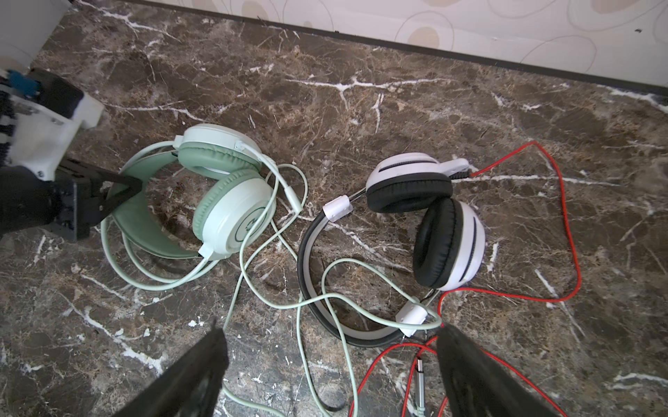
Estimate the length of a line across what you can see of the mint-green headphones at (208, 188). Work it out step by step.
Actual span ~ 20.4 cm
Opposite edges: (129, 240), (262, 154)
Apparent span = sqrt((262 - 129)**2 + (240 - 154)**2) = 158 px
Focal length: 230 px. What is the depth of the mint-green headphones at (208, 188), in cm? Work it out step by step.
Depth = focal length * actual span / apparent span = 230 * 20.4 / 158 = 29.7 cm
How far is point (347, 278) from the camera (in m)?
0.32
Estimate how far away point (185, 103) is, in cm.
40.7
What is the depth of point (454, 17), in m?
0.38
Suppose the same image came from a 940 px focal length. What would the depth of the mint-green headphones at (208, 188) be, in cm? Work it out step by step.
Depth = focal length * actual span / apparent span = 940 * 20.4 / 158 = 121.4 cm
